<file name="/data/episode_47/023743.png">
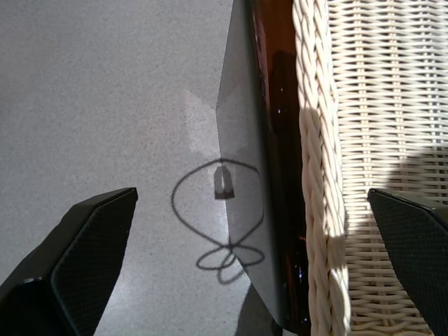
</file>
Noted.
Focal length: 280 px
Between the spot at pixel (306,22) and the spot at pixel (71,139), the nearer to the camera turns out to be the spot at pixel (306,22).
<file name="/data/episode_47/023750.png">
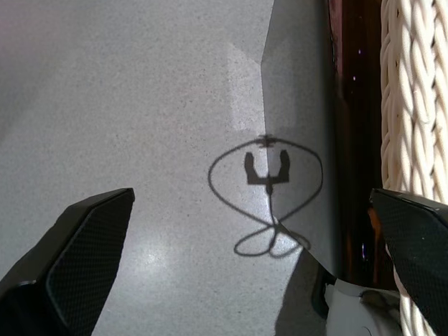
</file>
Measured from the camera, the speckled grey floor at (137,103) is 588 mm away.
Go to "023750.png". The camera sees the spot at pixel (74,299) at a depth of 71 mm.
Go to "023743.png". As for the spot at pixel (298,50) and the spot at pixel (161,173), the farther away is the spot at pixel (161,173).
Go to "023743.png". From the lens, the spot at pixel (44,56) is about 617 mm away.
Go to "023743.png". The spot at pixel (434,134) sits 183 mm from the camera.
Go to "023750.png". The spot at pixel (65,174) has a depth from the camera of 631 mm.
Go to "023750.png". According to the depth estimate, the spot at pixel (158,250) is 576 mm from the camera.
